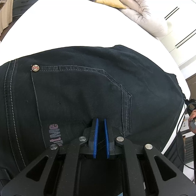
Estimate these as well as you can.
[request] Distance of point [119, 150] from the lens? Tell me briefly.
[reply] About 7.1 cm from the camera.
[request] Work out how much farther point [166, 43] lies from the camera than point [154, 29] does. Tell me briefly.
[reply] About 83.3 cm further away.
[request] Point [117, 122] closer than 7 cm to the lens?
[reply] no
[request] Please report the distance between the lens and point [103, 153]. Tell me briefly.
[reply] About 10.8 cm from the camera.
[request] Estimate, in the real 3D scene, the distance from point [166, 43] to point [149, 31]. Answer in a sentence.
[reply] I get 144.8 cm.
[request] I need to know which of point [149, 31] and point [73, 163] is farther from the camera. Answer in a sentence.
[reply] My answer is point [149, 31].
